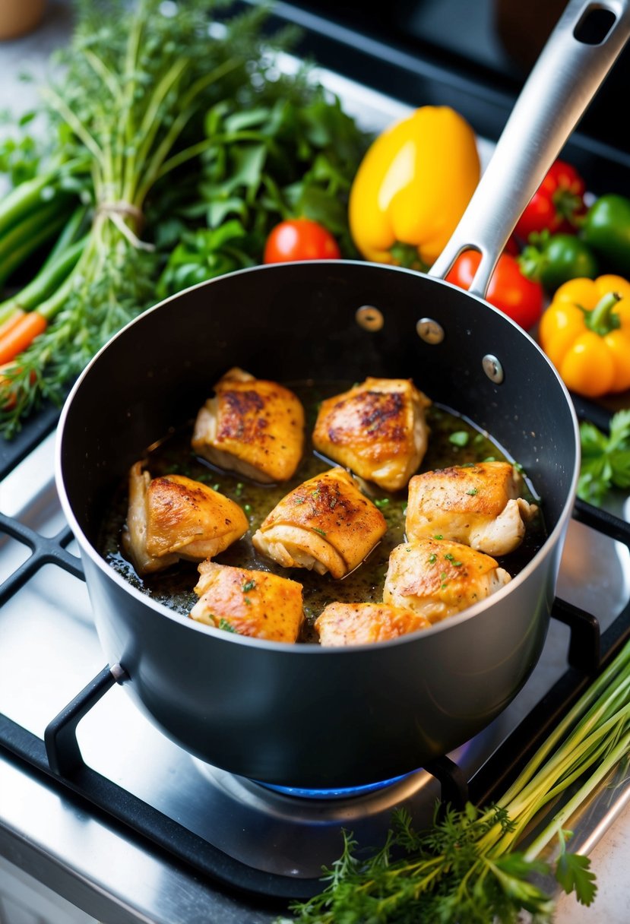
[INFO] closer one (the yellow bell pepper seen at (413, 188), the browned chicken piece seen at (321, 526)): The browned chicken piece
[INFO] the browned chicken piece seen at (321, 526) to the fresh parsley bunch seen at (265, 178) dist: 24.8 cm
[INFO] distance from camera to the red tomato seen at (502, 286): 78.5 cm
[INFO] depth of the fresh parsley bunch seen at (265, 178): 82.8 cm
